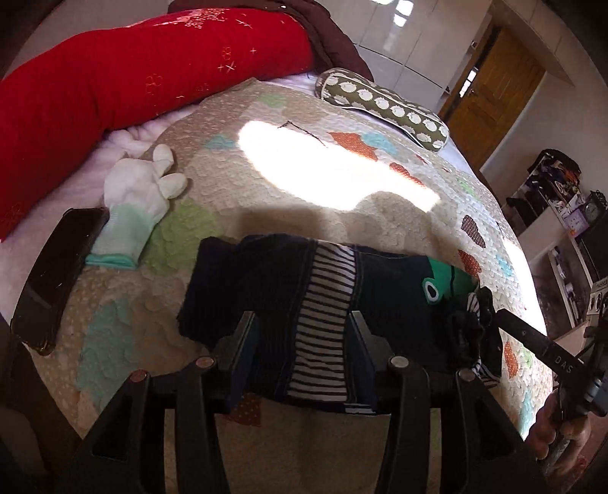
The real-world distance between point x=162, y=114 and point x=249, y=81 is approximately 25 centimetres.
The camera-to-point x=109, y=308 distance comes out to 13 centimetres.
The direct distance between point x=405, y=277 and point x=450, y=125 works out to 285 centimetres.
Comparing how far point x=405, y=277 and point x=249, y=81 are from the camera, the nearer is point x=405, y=277.
